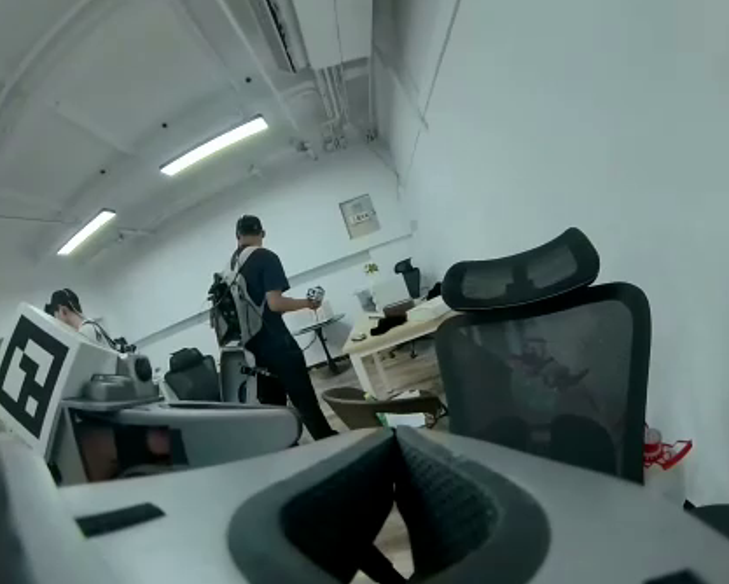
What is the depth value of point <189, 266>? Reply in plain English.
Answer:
Approximately 3.68m.
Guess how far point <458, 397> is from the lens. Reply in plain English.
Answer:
Close to 0.60m.
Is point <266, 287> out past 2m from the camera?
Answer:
no
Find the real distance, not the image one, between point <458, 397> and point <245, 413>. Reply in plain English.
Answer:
Around 0.59m.
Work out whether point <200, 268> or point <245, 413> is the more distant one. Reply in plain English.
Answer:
Looks like point <200, 268>.
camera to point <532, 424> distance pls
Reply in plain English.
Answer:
0.46m or so.
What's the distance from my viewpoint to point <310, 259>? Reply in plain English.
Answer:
About 3.57m from the camera.
